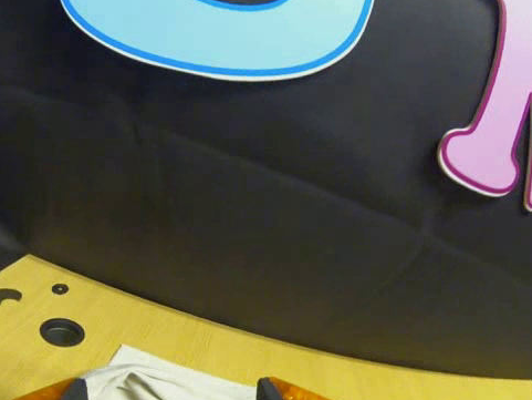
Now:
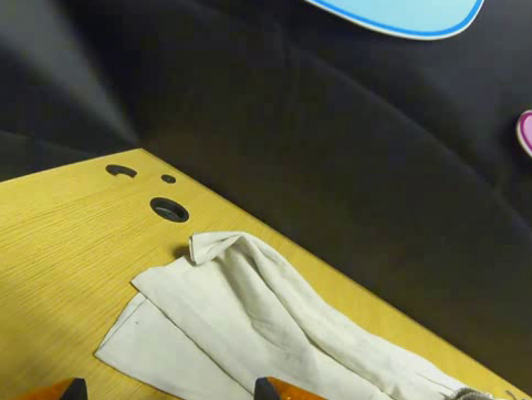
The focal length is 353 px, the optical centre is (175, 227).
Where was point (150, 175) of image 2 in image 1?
[39, 290]
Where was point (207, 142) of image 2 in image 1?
[85, 241]
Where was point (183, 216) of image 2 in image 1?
[78, 336]
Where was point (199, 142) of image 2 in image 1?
[77, 242]
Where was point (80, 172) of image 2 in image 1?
out of view
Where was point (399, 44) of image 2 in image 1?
[271, 91]
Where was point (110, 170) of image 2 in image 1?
out of view
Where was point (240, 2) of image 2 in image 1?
[69, 80]
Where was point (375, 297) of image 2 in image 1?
[315, 355]
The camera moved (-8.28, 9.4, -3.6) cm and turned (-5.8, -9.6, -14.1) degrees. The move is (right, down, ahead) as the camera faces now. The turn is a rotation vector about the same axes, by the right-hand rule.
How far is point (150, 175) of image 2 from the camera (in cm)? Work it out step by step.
In image 1: (39, 290)
Lens distortion: too large to triangulate
Estimated depth ≈ 51.2 cm
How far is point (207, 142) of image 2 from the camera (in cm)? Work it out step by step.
In image 1: (85, 241)
Lens distortion: too large to triangulate
Estimated depth ≈ 49.4 cm
